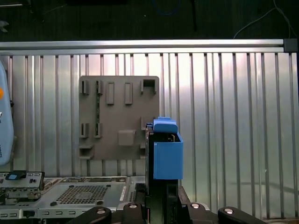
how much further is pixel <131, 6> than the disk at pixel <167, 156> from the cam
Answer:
1.205 m
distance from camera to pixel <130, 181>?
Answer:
0.450 m
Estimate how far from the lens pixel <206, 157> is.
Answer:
0.491 m
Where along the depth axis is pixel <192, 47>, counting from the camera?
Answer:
0.499 m
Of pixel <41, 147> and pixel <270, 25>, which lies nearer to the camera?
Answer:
pixel <41, 147>
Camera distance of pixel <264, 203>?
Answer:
0.494 m
